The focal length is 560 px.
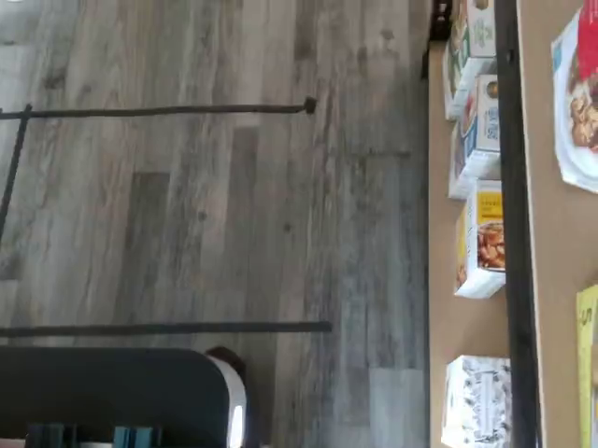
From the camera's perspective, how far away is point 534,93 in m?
0.356

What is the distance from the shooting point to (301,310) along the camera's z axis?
1.066 m

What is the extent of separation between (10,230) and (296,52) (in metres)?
0.721

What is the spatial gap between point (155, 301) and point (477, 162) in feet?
2.146

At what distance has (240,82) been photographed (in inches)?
49.07

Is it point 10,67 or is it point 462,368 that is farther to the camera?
point 10,67

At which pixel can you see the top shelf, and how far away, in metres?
(551, 280), 0.321 metres

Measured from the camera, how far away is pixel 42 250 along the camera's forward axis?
1.172m

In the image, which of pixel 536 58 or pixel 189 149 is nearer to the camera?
pixel 536 58

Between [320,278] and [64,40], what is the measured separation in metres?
0.848

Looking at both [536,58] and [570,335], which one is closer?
[570,335]

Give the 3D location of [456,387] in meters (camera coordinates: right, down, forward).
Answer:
(0.207, 0.212, 0.783)

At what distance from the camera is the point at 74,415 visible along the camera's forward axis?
2.342 ft

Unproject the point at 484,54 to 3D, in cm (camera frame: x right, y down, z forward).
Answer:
(26.8, -27.1, 85.7)

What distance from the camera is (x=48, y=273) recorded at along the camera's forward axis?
1153 millimetres

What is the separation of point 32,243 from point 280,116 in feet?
1.911

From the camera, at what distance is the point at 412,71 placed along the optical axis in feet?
3.941

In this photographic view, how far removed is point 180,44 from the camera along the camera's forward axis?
1297 millimetres
